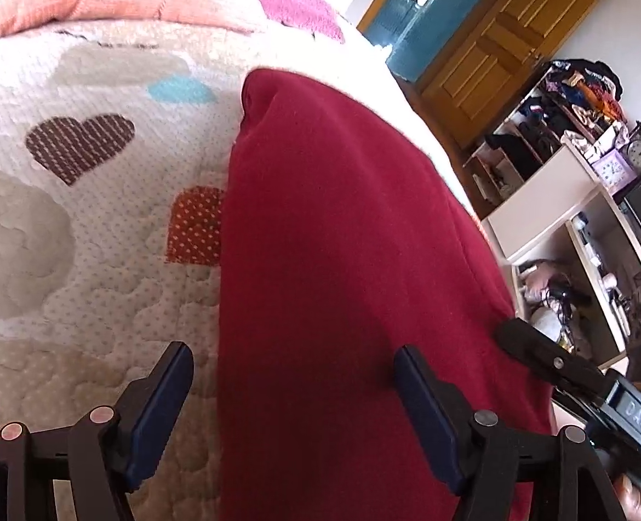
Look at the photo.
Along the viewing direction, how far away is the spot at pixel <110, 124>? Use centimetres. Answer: 17.8cm
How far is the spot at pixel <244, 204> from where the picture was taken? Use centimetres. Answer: 14.6cm
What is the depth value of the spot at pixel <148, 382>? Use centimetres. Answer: 8.2cm
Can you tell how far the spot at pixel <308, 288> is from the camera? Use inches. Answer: 5.1in
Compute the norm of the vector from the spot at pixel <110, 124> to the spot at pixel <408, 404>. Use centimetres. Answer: 23.0cm
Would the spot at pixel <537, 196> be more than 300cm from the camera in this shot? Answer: nope
